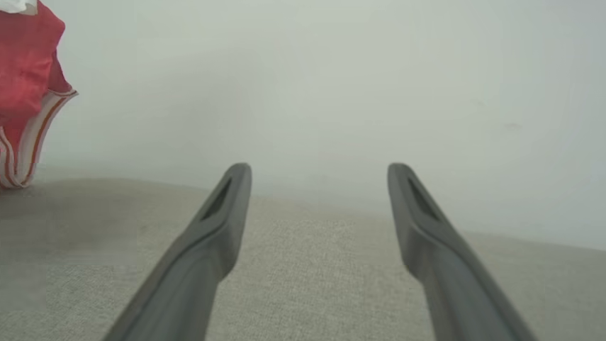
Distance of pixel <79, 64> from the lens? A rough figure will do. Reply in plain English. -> I'd say 24 inches.
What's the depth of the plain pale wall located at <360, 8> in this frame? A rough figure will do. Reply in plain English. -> Its depth is about 18 inches.
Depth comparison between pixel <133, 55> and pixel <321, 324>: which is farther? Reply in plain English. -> It's pixel <133, 55>.
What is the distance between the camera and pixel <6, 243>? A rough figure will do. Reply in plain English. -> I'd estimate 12 inches.
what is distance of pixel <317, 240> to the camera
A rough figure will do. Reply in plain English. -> I'd say 13 inches.
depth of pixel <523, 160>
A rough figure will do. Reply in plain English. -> About 19 inches from the camera.
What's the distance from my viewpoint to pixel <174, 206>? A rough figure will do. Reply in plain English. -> It's 16 inches away.
